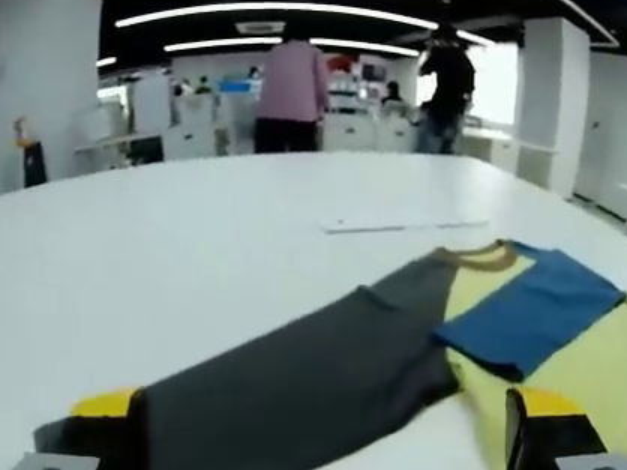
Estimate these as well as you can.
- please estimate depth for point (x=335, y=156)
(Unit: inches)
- 37.1 inches
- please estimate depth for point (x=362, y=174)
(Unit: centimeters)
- 74.7 centimeters
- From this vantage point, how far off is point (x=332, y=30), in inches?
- 209.6 inches
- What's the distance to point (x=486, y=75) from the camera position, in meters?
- 4.497 meters
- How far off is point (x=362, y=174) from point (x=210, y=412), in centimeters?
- 65.1 centimeters
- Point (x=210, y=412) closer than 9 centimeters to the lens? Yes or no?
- no
